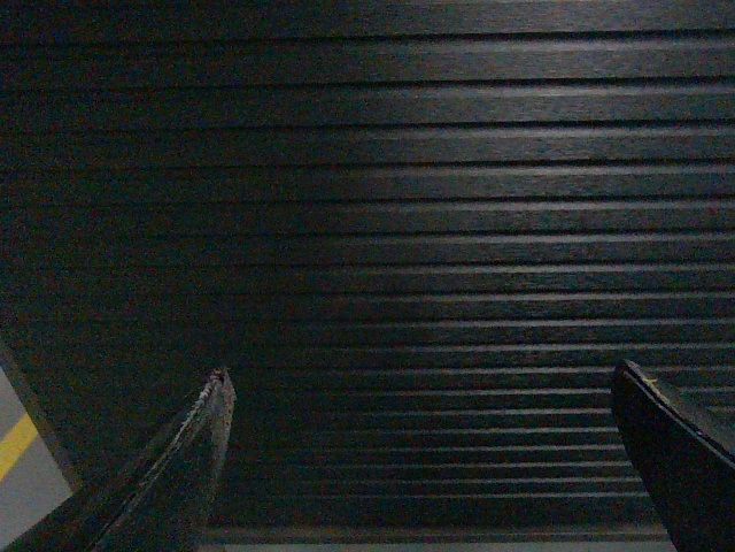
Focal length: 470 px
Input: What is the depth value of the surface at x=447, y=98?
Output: The surface at x=447, y=98 appears at a camera distance of 26.0 centimeters.
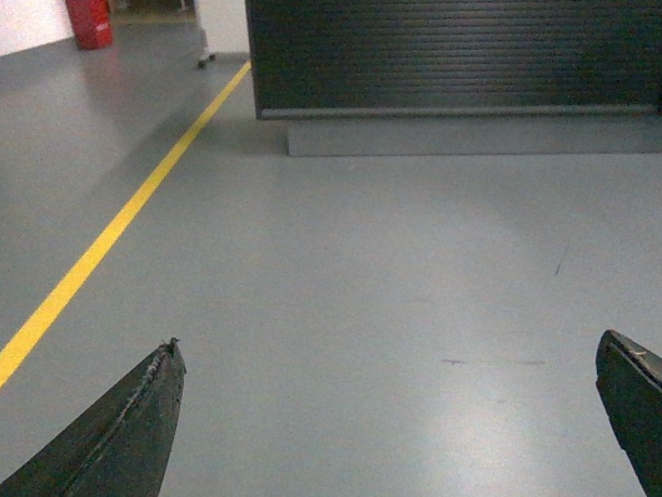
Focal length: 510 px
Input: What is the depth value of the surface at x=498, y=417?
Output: The surface at x=498, y=417 appears at a camera distance of 78.9 centimeters.
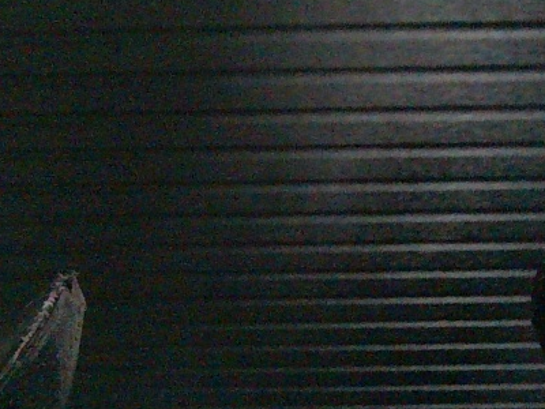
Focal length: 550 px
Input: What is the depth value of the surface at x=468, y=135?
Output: The surface at x=468, y=135 appears at a camera distance of 30.2 centimeters.
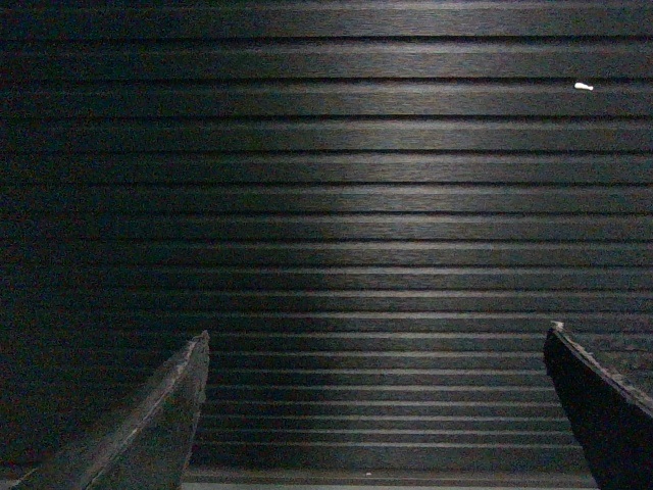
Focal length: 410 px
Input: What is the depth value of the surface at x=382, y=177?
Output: The surface at x=382, y=177 appears at a camera distance of 28.2 centimeters.
